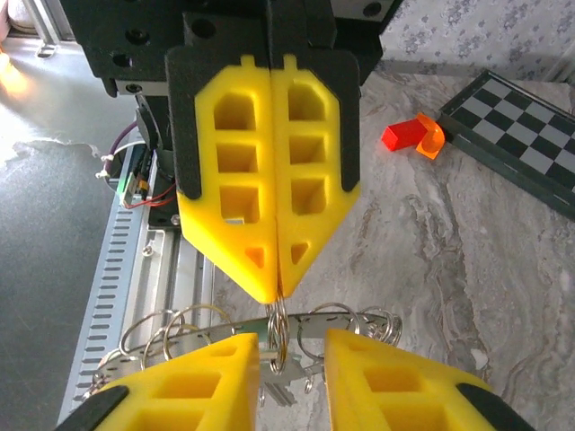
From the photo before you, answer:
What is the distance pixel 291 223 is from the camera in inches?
3.77

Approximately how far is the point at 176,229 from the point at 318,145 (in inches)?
14.29

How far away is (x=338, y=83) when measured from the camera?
0.098m

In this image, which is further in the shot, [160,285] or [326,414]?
[160,285]

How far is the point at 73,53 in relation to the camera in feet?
1.960

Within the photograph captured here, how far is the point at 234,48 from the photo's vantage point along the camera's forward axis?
0.093 m

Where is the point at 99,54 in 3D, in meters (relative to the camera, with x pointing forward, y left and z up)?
(0.106, 0.058, 0.049)

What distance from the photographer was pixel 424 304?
41.0 cm

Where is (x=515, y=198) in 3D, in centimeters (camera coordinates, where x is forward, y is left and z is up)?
(52.1, -33.9, 2.5)

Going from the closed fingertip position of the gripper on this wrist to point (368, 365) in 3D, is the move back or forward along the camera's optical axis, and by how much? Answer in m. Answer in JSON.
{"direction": "back", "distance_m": 0.022}

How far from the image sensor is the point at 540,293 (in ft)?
1.427

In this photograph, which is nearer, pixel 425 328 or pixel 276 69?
pixel 276 69

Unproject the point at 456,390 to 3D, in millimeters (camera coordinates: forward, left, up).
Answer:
(61, -30, -31)

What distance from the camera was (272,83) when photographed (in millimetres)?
94

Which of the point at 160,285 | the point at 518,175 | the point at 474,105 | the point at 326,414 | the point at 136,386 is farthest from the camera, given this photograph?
the point at 474,105

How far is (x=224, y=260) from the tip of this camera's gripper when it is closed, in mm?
30

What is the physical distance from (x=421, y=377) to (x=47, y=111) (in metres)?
0.619

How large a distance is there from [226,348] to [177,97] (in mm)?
62

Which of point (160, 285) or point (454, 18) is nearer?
point (160, 285)

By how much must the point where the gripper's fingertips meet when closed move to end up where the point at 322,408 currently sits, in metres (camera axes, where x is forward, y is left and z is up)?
(0.244, -0.032, -0.151)

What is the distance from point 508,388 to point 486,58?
0.656 meters

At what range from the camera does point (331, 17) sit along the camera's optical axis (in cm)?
9.8

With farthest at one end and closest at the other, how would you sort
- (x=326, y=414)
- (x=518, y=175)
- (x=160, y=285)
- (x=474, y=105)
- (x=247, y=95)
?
(x=474, y=105), (x=518, y=175), (x=160, y=285), (x=326, y=414), (x=247, y=95)

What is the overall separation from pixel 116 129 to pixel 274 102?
49.5 centimetres

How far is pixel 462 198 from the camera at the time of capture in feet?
1.671

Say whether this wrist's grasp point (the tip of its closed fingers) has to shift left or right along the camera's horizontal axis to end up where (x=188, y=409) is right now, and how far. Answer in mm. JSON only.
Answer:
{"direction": "left", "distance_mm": 18}

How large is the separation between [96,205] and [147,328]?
0.178m
